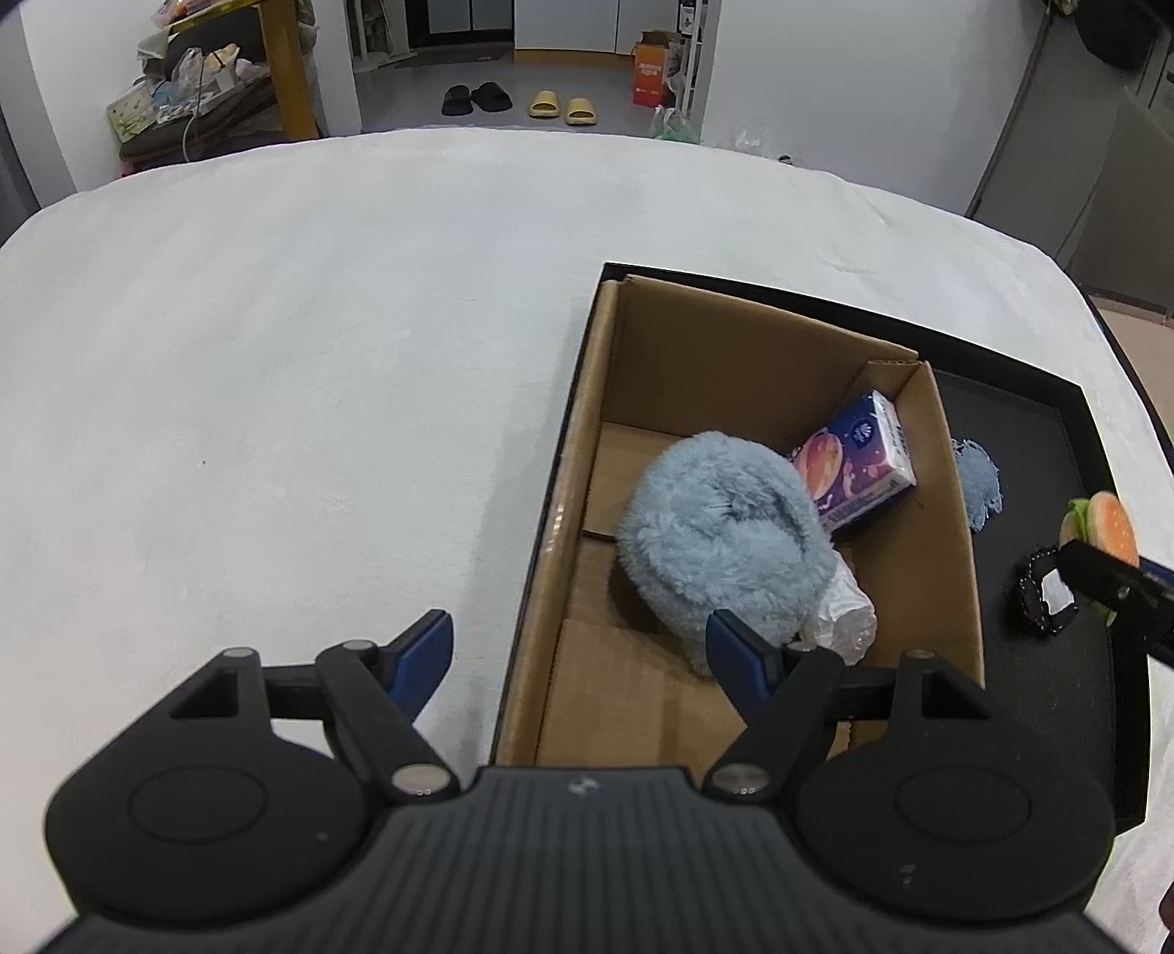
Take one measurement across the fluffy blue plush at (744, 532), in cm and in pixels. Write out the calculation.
Actual span: about 7.3 cm
Opposite edges: (647, 603), (807, 488)
Span in pixels = sqrt((807 - 647)^2 + (603 - 488)^2) = 197 px
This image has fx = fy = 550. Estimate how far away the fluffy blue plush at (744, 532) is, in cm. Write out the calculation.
Distance from the camera = focal length * actual span / span in pixels = 550 * 7.3 / 197 = 20.4 cm
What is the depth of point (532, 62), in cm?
197.6
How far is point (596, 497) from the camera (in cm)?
26.0
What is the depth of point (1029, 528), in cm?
27.3
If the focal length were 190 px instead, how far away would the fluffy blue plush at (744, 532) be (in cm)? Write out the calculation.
Distance from the camera = focal length * actual span / span in pixels = 190 * 7.3 / 197 = 7.0 cm
